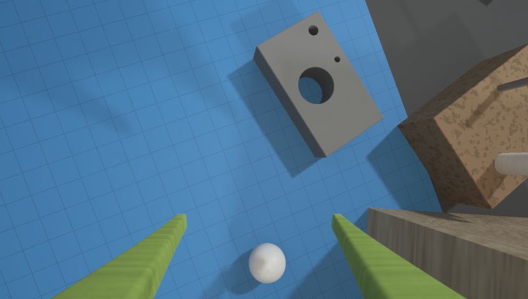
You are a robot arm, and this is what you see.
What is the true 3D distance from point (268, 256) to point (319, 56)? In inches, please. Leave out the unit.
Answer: 5.7
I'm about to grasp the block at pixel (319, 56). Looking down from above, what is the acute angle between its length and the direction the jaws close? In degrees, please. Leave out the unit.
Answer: 57
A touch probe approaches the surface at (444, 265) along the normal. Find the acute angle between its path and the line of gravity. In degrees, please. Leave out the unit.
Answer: 90
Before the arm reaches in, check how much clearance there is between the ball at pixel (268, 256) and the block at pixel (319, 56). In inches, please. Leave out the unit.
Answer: 2.9
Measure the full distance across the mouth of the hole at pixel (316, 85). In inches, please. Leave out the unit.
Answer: 1.1
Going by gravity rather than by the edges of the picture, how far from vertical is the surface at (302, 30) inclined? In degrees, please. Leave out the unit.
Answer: 90
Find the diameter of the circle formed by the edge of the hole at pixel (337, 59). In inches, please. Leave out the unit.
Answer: 0.2
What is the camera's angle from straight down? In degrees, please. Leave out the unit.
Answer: 9
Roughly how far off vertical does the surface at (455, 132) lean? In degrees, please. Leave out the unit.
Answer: 90
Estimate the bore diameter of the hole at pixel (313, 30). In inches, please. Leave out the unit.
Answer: 0.3
